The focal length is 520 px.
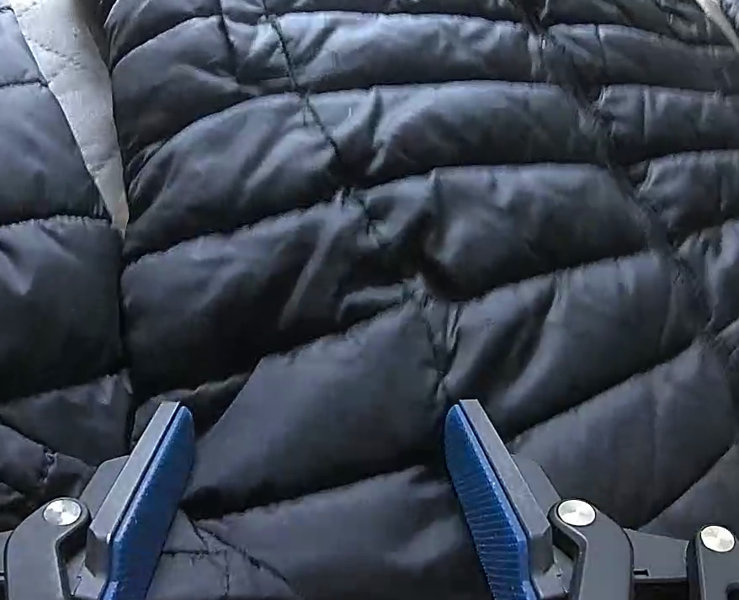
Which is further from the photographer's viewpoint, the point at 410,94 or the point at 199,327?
the point at 410,94

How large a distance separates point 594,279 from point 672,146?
0.125 m

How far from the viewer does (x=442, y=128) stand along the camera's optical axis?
0.194 m

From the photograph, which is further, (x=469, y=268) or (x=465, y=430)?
(x=469, y=268)

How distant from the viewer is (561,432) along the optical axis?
0.521ft

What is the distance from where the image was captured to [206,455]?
0.132 meters

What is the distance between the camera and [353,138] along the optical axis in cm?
18.2

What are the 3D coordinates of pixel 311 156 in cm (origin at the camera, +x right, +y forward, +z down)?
(-2.0, 17.3, -4.9)

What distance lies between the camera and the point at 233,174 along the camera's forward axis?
163mm

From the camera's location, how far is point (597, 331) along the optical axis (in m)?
0.177

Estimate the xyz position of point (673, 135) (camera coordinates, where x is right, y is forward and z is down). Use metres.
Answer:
(0.175, 0.246, -0.089)

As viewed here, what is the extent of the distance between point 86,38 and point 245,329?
0.185 meters

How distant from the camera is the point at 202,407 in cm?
14.2

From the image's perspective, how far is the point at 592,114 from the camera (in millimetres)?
236

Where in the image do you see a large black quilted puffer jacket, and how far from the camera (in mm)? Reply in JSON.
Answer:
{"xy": [401, 161], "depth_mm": 184}

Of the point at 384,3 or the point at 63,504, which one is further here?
the point at 384,3

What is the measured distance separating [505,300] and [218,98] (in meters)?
0.127

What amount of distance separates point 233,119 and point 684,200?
221 mm
